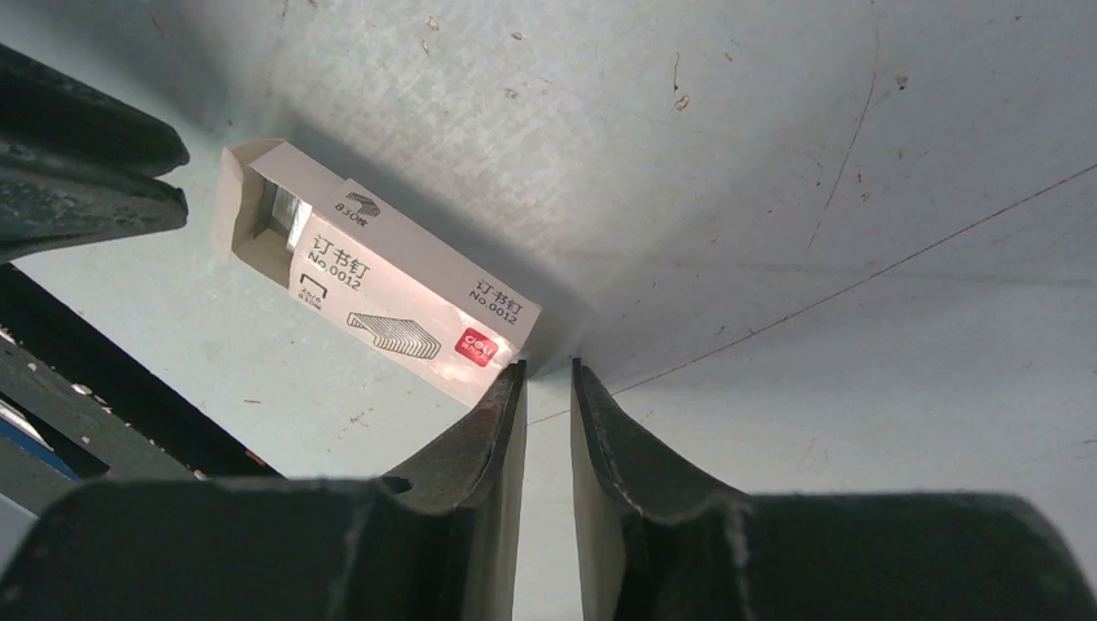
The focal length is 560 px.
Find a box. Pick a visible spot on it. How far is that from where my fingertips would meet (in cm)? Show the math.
Where the fingertips would meet: at (547, 374), depth ~ 14.9 cm
Box: at (303, 223), depth ~ 12.1 cm
Forward = object depth - fingertip depth = 12.1 - 14.9 = -2.8 cm
Right of the fingertips ~ -5.3 cm
Down from the fingertips ~ -3.6 cm
Distance = sqrt(forward**2 + right**2 + down**2) = sqrt((-2.8)**2 + (-5.3)**2 + (-3.6)**2) = 7.0 cm
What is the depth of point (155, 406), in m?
0.209
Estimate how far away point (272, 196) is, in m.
0.124
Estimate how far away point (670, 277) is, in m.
0.127
